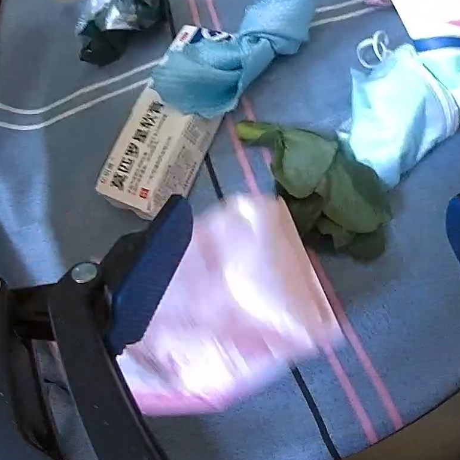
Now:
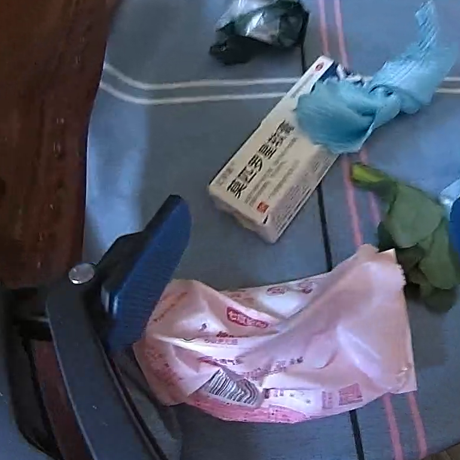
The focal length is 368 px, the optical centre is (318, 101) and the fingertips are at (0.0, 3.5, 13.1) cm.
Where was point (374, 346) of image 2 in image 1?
[282, 305]
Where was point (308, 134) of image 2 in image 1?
[175, 107]
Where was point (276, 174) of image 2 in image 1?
[151, 156]
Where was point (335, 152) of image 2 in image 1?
[211, 116]
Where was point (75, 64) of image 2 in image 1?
out of view
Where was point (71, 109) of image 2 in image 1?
out of view
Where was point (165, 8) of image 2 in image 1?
[39, 32]
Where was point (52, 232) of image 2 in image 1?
out of view
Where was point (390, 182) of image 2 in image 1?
[275, 131]
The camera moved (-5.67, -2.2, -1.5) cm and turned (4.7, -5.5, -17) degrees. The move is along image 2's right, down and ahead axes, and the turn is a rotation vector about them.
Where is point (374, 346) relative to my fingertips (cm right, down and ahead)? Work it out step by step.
Same point in image 1: (282, 305)
Lens distortion: too large to triangulate
Depth ≈ 13.3 cm
Right of the camera ≈ 2.4 cm
Down from the camera ≈ 10.7 cm
Offset = (right, down, depth) - fingertips = (2.4, 10.7, 13.3) - (0.0, 3.5, 13.1) = (2.4, 7.2, 0.2) cm
Would the fingertips close on that exact spot? no
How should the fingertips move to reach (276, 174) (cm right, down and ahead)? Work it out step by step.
Same point in image 1: (151, 156)
Lens distortion: too large to triangulate
Depth ≈ 20.7 cm
Right of the camera = (x - centre x) · depth / focal length = (276 - 318) · 20.7 / 368 = -2.4 cm
Down from the camera = (y - centre y) · depth / focal length = (174 - 101) · 20.7 / 368 = 4.1 cm
Offset = (right, down, depth) - fingertips = (-2.4, 4.1, 20.7) - (0.0, 3.5, 13.1) = (-2.4, 0.6, 7.6) cm
Would the fingertips close on that exact spot? no
